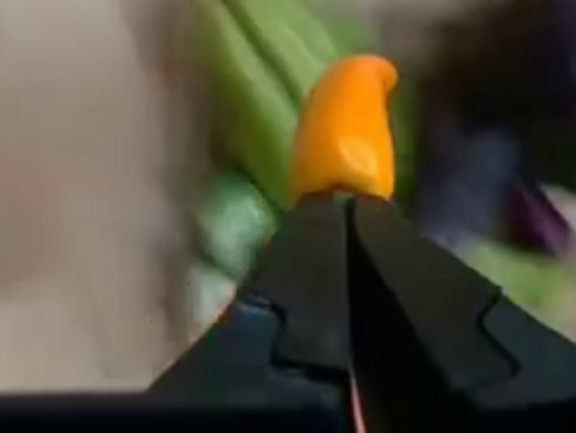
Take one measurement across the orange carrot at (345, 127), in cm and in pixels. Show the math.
Real size: about 1.4 cm
Edges: (299, 126), (390, 128)
Apparent size = sqrt((390 - 299)^2 + (128 - 126)^2) = 91 px
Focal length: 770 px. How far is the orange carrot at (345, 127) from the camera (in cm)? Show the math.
Depth = focal length * real size / apparent size = 770 * 1.4 / 91 = 11.8 cm
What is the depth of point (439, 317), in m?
0.070
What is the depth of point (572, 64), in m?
0.248
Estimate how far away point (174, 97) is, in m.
0.306
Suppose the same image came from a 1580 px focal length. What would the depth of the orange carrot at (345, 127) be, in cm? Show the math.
Depth = focal length * real size / apparent size = 1580 * 1.4 / 91 = 24.3 cm
